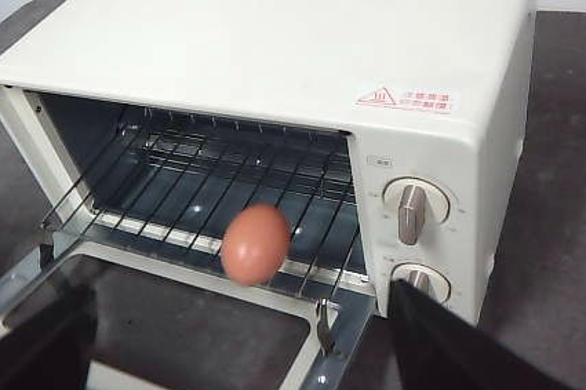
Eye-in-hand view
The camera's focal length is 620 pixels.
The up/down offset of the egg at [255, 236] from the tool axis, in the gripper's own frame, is 120 mm down.
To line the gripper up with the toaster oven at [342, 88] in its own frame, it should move 57 mm right and 22 mm down.
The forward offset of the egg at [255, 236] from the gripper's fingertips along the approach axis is 243 mm.
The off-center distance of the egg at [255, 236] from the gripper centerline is 9 mm right.
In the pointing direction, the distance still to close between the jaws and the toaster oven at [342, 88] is 239 mm.
